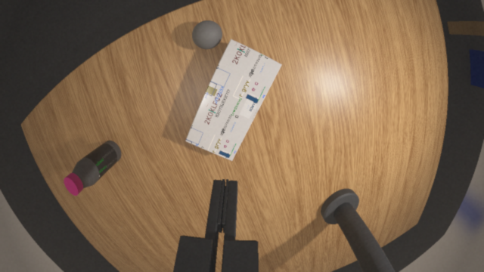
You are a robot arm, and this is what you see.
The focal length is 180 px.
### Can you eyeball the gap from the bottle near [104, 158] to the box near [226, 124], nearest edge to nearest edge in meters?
About 0.144 m

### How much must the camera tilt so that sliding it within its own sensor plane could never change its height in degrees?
About 20 deg

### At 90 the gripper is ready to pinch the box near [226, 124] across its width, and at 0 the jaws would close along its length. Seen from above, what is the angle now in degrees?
About 66 deg

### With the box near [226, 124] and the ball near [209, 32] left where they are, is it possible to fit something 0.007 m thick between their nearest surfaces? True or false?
True

